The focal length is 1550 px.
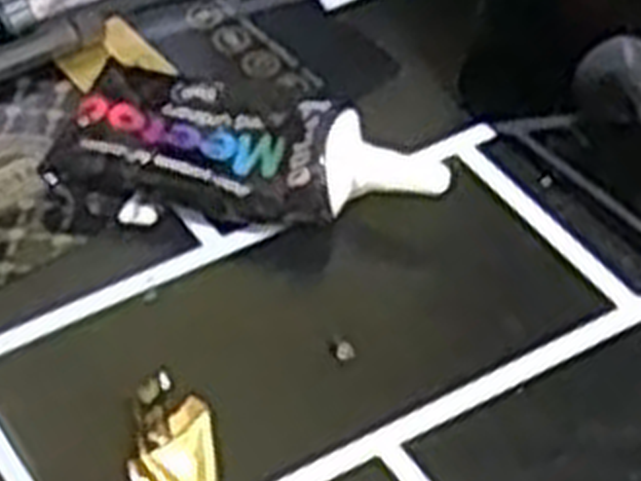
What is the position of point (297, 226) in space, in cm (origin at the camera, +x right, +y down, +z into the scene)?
(-0.6, -0.4, 39.9)

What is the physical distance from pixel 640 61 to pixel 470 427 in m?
0.147

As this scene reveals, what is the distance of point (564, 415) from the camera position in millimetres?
367

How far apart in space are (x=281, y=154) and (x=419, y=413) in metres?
0.078

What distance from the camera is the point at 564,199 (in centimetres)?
41.8

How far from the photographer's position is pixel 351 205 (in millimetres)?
407

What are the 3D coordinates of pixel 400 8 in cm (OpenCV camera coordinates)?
(2.4, -7.1, 47.7)

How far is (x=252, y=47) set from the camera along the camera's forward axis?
1.470 feet

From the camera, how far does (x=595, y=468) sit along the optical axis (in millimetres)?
357

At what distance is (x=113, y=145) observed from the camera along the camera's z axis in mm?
400

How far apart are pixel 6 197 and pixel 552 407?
0.489 feet

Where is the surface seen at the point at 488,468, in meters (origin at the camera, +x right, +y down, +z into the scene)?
(0.037, 0.051, 0.356)

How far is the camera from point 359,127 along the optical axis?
0.403 m

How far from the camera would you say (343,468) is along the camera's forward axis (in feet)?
1.160

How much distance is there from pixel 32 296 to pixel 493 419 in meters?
0.116

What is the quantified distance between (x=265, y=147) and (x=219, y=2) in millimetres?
102

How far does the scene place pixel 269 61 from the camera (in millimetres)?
449
